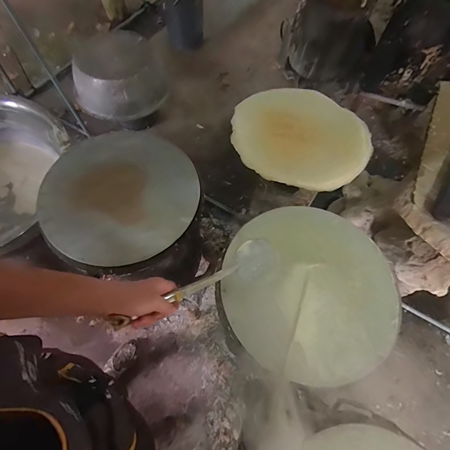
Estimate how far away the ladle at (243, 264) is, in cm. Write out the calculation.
Opposite edges: (116, 329), (270, 245)
Real size ≈ 31.1 cm
Size in the image = √((270 − 116)² + (329 − 245)²) = 175 px
Focal length ≈ 290 px
Distance = focal length × real size ÷ size in the image = 290 × 31.1 ÷ 175 = 51.5 cm
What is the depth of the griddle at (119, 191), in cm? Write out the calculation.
Opposite edges: (37, 197), (201, 196)
Real size ≈ 42.3 cm
Size in the image = √((201 − 37)² + (197 − 196)²) = 164 px
Distance = focal length × real size ÷ size in the image = 290 × 42.3 ÷ 164 = 74.8 cm
